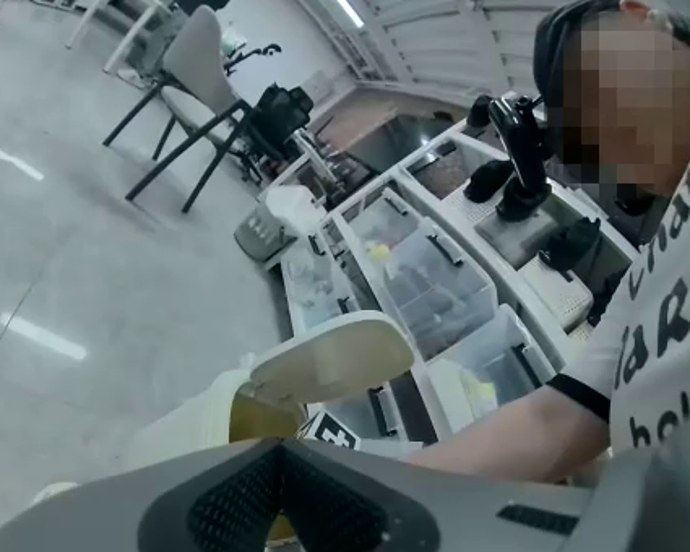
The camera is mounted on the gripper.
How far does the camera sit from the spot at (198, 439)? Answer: ~0.24 metres.
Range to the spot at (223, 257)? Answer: ~1.22 metres.
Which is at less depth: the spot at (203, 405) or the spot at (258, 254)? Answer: The spot at (203, 405).
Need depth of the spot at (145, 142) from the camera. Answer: ~1.17 metres.
